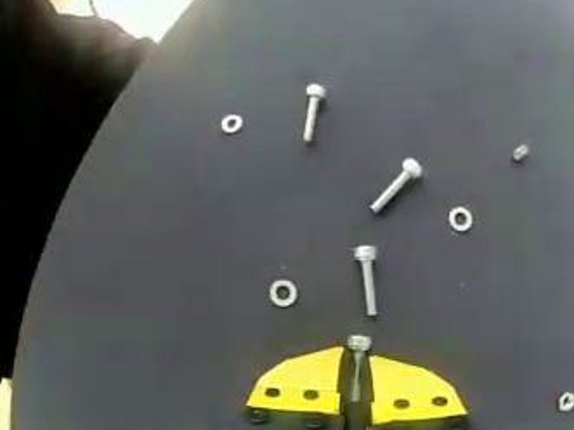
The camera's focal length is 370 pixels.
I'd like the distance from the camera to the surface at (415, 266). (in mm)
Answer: Somewhere near 131 mm.
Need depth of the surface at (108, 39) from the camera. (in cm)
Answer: The depth is 33.4 cm.
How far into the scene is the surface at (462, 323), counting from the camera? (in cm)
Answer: Estimated at 12.3 cm.
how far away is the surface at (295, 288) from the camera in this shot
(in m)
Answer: 0.134 m or so.
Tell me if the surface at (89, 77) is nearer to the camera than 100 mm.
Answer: No
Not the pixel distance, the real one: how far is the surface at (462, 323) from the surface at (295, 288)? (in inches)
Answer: Looks like 2.5 in.
